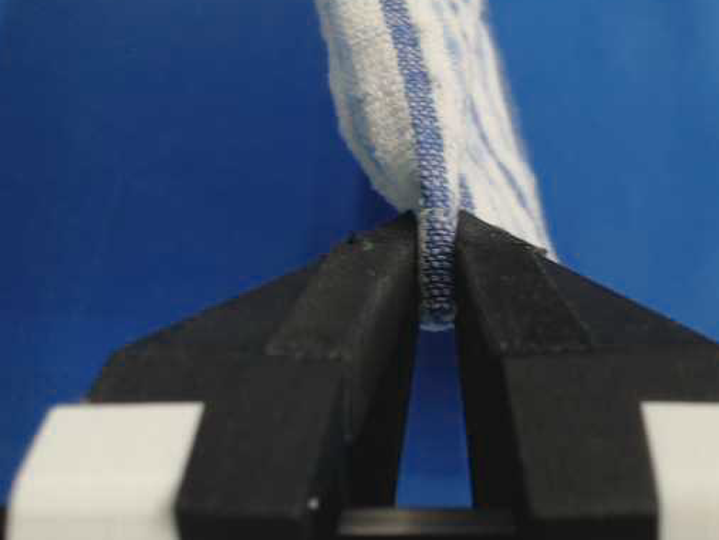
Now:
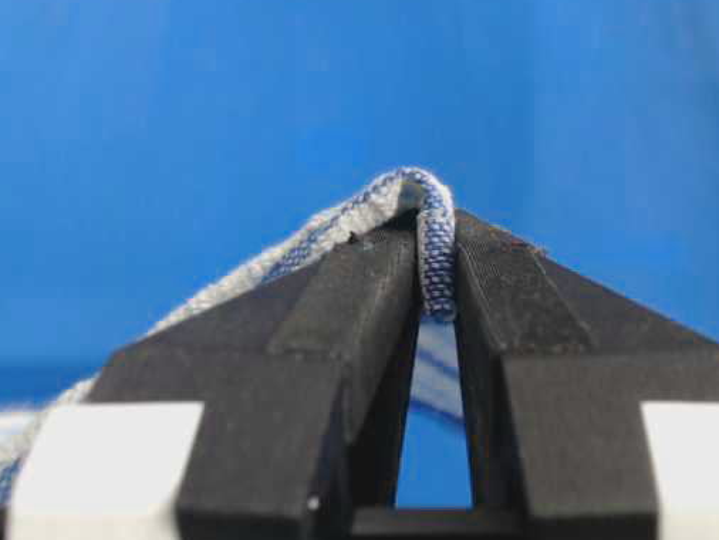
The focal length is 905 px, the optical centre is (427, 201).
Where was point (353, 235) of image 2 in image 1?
moved
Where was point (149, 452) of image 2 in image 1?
on the gripper
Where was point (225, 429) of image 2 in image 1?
on the gripper
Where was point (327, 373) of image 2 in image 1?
on the gripper
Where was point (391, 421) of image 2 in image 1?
on the gripper
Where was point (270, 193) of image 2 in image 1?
out of view
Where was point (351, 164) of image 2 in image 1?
out of view
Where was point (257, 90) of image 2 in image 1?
out of view
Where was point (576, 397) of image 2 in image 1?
on the gripper
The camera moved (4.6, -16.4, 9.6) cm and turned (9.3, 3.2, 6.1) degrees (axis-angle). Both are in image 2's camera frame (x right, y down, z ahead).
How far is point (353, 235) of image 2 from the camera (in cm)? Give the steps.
Match in image 1: it moved, so can't triangulate
Estimated depth ≈ 13.7 cm
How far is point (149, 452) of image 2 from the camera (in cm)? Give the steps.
Match in image 1: it moves with the camera, so can't triangulate
Estimated depth ≈ 7.0 cm
